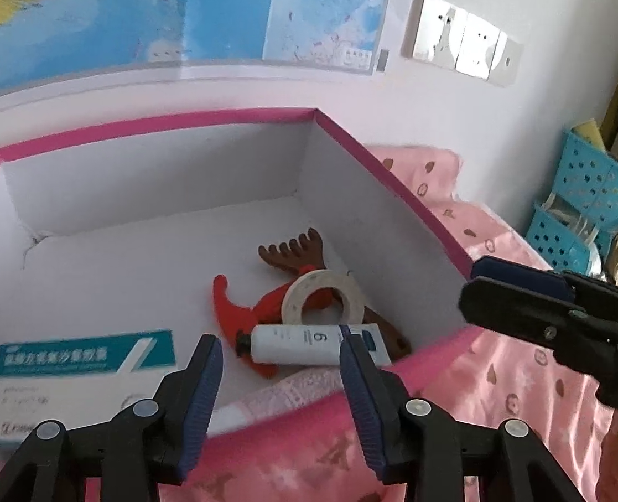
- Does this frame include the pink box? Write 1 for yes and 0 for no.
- 1
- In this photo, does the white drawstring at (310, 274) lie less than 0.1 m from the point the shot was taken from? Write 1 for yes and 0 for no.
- No white drawstring visible.
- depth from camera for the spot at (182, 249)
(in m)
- ~0.282 m.
